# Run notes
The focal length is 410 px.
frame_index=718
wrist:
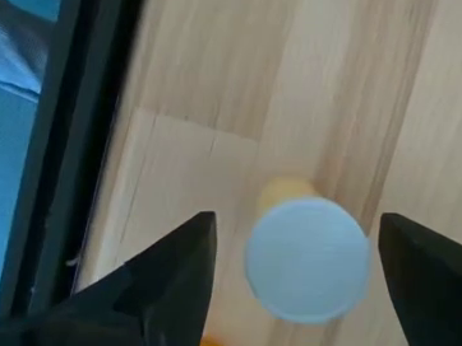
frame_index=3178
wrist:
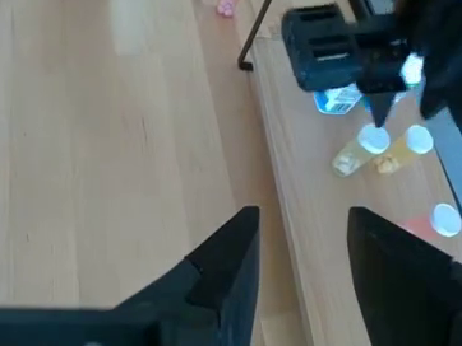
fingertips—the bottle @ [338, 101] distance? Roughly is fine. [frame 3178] 31 cm
